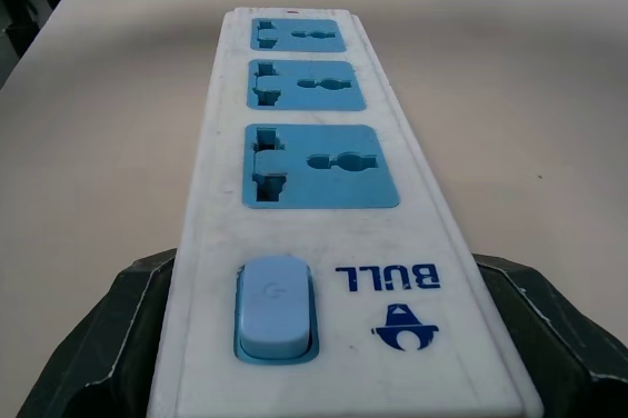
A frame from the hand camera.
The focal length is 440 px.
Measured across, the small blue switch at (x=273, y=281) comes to 0.01 m.
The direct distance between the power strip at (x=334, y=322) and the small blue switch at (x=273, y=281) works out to 0.01 m.
